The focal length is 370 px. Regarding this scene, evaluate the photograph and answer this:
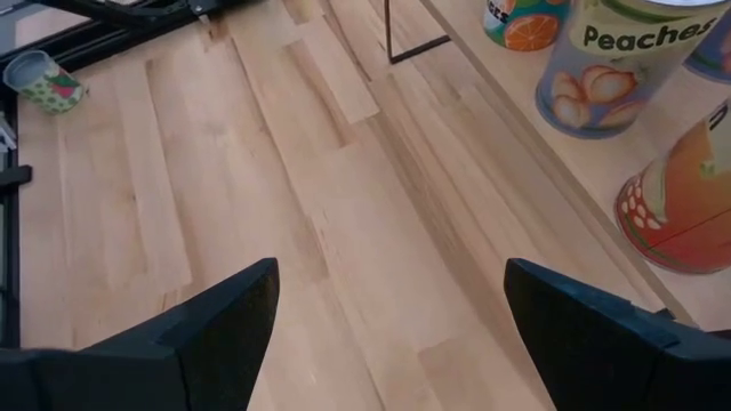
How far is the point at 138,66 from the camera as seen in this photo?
549mm

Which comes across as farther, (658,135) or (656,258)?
(658,135)

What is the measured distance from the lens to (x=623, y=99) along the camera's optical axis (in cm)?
21.1

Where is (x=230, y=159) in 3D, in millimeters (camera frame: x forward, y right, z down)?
(457, -165, -61)

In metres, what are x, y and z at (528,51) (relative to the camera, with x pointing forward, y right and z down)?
(0.284, 0.126, -0.121)

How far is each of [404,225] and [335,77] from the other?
23.2cm

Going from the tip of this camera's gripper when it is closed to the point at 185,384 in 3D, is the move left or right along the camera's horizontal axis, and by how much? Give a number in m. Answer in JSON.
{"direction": "left", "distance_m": 0.040}

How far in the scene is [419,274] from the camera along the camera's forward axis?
0.370m

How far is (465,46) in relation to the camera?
0.298 m

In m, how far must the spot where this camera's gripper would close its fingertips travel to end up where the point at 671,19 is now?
0.175

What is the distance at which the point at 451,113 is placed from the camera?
44.6 cm

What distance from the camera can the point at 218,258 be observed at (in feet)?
1.324

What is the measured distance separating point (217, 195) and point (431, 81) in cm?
29.8

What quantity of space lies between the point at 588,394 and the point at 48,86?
66.5 cm

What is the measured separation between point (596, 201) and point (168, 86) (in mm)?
542

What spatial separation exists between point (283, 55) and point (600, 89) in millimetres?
425

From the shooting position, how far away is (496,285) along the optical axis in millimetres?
357

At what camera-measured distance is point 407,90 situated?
0.470 m

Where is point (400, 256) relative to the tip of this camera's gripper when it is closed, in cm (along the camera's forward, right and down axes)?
(27.1, 2.6, 3.0)

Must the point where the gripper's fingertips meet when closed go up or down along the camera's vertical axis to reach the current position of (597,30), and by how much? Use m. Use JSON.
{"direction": "up", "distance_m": 0.110}

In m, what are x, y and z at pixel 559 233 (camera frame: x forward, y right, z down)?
(0.371, 0.195, 0.025)

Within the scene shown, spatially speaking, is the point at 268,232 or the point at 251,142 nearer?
the point at 268,232

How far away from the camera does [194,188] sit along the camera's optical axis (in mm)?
445

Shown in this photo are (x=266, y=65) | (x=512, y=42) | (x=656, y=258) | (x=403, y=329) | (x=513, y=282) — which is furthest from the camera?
(x=266, y=65)

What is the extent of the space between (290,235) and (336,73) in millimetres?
233

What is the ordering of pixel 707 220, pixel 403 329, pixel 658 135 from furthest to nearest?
pixel 403 329 > pixel 658 135 > pixel 707 220

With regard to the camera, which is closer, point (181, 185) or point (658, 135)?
point (658, 135)
